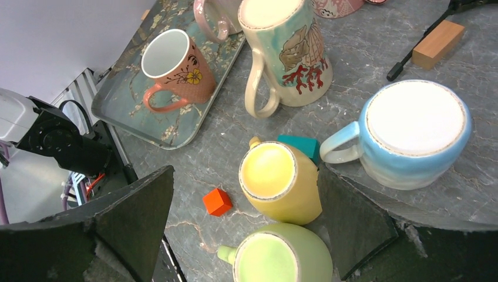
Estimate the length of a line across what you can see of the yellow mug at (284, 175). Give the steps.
True span ≈ 7.2 cm
Edge pixels: (270, 218), (294, 147)
Span in the image = sqrt((294 - 270)^2 + (218 - 147)^2) = 75 px
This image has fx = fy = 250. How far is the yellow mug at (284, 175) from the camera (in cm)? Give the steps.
Distance = focal length * true span / span in the image = 250 * 7.2 / 75 = 24.0 cm
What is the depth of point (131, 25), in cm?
64.2
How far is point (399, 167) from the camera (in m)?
0.212
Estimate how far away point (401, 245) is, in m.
0.067
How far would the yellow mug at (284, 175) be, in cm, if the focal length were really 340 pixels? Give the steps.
Distance = focal length * true span / span in the image = 340 * 7.2 / 75 = 32.6 cm
